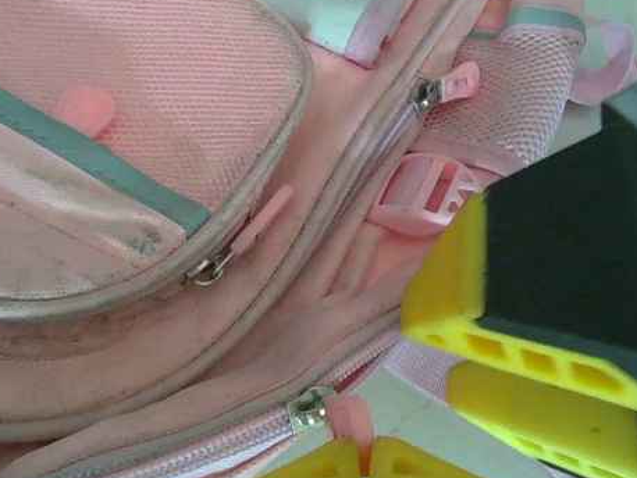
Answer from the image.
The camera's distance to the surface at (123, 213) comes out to 146 mm.
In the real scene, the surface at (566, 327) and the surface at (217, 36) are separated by 144 mm, point to point.
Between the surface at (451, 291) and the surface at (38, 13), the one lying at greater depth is the surface at (38, 13).
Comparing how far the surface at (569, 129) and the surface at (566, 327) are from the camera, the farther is the surface at (569, 129).
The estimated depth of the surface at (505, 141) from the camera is 204 mm.
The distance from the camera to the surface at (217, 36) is 184 mm.
